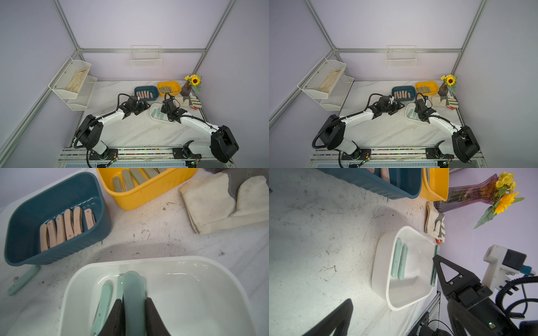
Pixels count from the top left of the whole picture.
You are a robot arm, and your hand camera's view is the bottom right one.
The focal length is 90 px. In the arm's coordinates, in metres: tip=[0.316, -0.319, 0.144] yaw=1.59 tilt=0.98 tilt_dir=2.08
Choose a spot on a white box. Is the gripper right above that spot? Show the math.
White box: at (380, 255)
Going straight down, the gripper lands at: (347, 277)
Error right in the image ≈ 0.054 m
Error up in the image ≈ 0.036 m
Image right, in the arm's axes = (cos(yaw), sin(yaw)) = (cos(1.59), sin(1.59)) = (-0.019, 1.000)
Image up, in the arm's axes = (-sin(yaw), cos(yaw)) = (-1.000, -0.019)
Move = error right × image right + error up × image up = 0.054 × (-0.019, 1.000) + 0.036 × (-1.000, -0.019) = (-0.037, 0.053) m
New position = tip + move = (0.316, -0.319) + (-0.037, 0.053) = (0.279, -0.266) m
Length of the move = √((-0.037)² + 0.053²) = 0.065 m
Lined up (within 0.02 m)? 0.065 ≥ 0.02, so no
